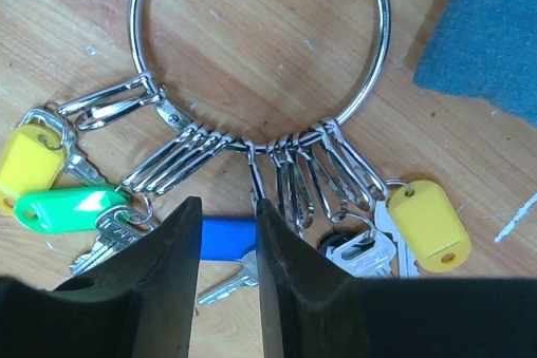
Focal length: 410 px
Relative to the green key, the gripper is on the right.
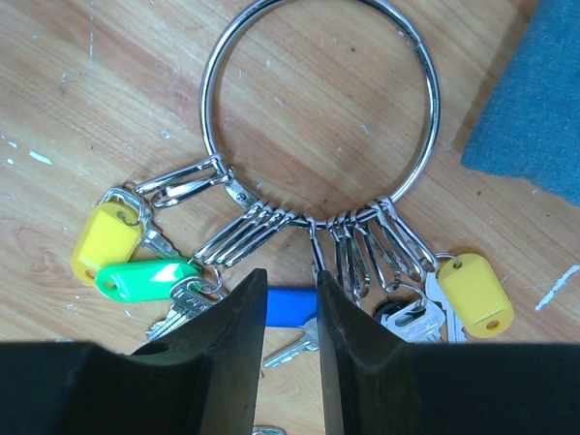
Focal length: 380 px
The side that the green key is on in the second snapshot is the left.
